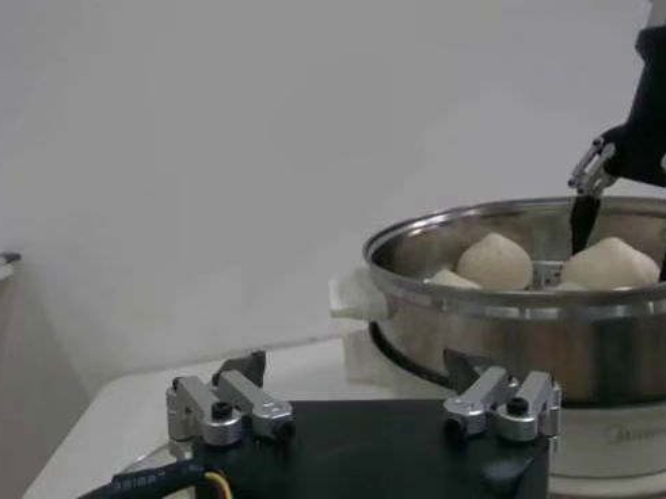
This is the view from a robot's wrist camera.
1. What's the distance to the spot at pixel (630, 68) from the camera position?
Approximately 68.6cm.
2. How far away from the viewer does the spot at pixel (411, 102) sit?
I'd say 66.3cm.
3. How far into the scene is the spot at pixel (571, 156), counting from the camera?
Roughly 71.2cm from the viewpoint.
